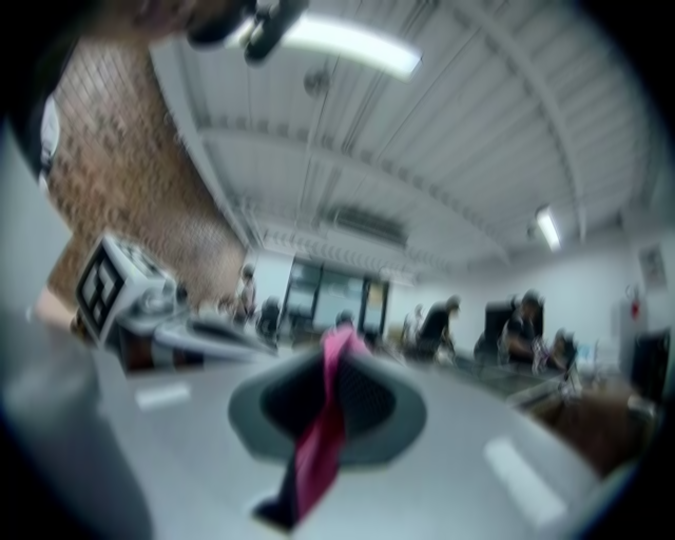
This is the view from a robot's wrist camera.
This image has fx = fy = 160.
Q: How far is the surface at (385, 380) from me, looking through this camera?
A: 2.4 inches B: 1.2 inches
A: A: 2.4 inches
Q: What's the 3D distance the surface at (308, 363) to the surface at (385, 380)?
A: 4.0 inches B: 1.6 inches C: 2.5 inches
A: B: 1.6 inches
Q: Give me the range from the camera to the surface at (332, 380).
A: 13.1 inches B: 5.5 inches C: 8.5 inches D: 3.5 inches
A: D: 3.5 inches
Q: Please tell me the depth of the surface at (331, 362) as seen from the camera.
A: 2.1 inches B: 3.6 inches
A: B: 3.6 inches
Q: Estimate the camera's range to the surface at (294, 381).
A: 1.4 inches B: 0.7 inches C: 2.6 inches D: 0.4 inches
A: C: 2.6 inches
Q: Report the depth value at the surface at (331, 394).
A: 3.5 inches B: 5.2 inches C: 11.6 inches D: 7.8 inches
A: A: 3.5 inches
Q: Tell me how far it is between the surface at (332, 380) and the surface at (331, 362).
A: 0.5 inches
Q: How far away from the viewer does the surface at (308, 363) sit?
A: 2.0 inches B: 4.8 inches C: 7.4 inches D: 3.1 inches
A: D: 3.1 inches
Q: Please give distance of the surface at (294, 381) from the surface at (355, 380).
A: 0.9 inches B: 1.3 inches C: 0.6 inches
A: B: 1.3 inches
